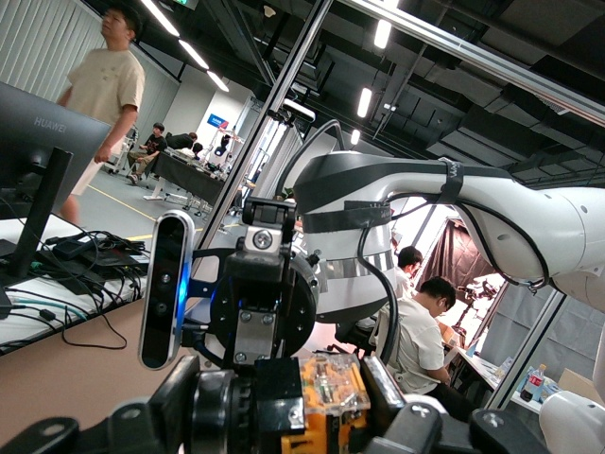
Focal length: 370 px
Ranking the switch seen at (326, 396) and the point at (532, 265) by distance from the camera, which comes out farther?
The point at (532, 265).

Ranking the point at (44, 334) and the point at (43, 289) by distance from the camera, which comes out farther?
The point at (43, 289).

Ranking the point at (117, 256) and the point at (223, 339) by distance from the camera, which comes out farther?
The point at (117, 256).

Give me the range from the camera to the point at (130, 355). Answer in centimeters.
Roughly 82.6cm.

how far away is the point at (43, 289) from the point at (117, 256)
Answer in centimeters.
Roughly 27.9cm.

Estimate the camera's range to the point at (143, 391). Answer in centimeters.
Roughly 73.6cm.

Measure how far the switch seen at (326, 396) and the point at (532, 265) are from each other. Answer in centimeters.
Roughly 30.4cm.

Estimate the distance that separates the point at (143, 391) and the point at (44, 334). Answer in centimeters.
Roughly 23.4cm.

